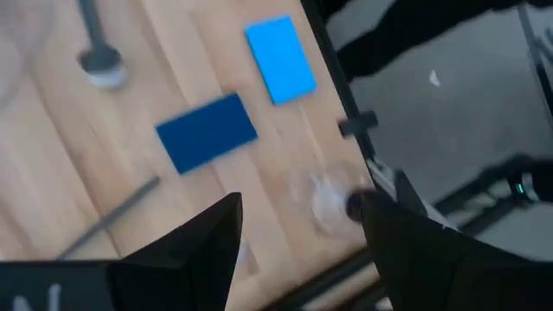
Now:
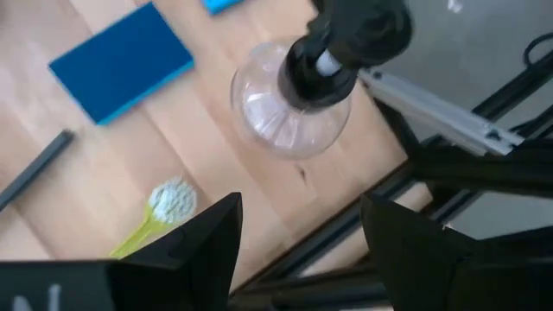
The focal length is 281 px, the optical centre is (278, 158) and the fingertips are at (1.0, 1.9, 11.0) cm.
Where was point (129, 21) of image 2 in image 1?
[218, 105]
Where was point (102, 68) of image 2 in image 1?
[192, 136]
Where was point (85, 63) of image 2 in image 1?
[181, 130]
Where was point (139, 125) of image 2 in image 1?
[207, 178]
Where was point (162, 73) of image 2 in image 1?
[233, 145]
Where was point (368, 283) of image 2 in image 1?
out of view
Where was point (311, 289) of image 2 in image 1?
out of view
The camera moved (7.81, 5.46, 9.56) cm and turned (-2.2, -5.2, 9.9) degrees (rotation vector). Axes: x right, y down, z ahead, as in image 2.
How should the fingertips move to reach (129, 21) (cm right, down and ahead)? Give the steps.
In image 1: (218, 105)
Lens distortion: small
Corrected for the turn = (218, 105) rotated by (2.2, 5.2, -9.9) degrees = (235, 104)
Shift in x = 235 - 129 = 106 px
Pixels from centre = 235 - 278 = -43 px
Depth = (focal length · move right - pixels from centre · move ahead) / shift = (281 · 7.81 - (-43) · 9.56) / 106 = (2194.61 - (-411.08)) / 106 = 2605.69 / 106 = 24.6 cm
Right of the camera ≈ -13.3 cm
Down from the camera ≈ -12.1 cm
Offset = (right, down, depth) - fingertips = (-13.3, -12.1, 24.6) - (1.0, 1.9, 11.0) = (-14.3, -14.0, 13.6) cm
Between the fingers? no
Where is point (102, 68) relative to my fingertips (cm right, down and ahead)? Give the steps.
In image 1: (192, 136)
Lens distortion: small
Corrected for the turn = (192, 136) rotated by (2.2, 5.2, -9.9) degrees = (216, 138)
Shift in x = 216 - 102 = 114 px
Pixels from centre = 216 - 278 = -62 px
Depth = (focal length · move right - pixels from centre · move ahead) / shift = (281 · 7.81 - (-62) · 9.56) / 114 = (2194.61 - (-592.72)) / 114 = 2787.33 / 114 = 24.5 cm
Right of the camera ≈ -15.6 cm
Down from the camera ≈ -7.9 cm
Offset = (right, down, depth) - fingertips = (-15.6, -7.9, 24.5) - (1.0, 1.9, 11.0) = (-16.6, -9.8, 13.5) cm
Between the fingers? no
